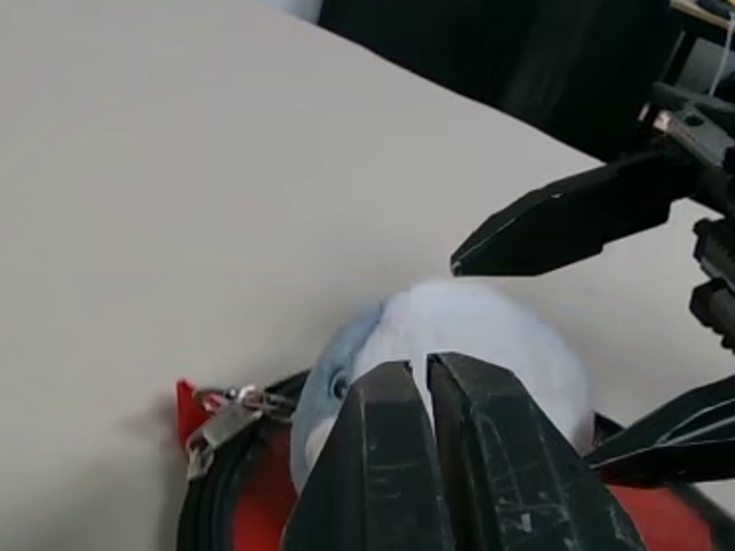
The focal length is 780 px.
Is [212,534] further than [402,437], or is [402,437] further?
[212,534]

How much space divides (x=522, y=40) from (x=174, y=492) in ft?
3.236

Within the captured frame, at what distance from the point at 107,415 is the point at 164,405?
0.061ft

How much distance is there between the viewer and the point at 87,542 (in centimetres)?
19.4

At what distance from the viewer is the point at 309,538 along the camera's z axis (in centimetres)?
6.7

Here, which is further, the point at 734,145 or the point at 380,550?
the point at 734,145

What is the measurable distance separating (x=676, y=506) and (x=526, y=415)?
21.1 cm

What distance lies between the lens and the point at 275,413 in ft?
0.768

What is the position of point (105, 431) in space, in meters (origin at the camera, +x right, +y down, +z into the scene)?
(-0.077, 0.046, 0.226)

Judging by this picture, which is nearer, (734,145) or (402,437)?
(402,437)

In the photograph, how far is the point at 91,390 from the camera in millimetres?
238

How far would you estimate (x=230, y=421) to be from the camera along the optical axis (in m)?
0.227

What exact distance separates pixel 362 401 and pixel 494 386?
14 mm

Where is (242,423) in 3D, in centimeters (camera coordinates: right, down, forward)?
(-3.7, 4.4, 22.7)

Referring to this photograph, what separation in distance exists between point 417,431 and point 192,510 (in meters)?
0.143

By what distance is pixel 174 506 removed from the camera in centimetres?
21.2

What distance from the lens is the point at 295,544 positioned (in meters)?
0.067

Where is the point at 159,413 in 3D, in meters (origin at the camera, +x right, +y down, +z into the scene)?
(-0.065, 0.043, 0.239)

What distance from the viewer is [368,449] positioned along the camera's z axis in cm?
7.3

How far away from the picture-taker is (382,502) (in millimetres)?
66

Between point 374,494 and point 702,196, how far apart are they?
0.639 ft
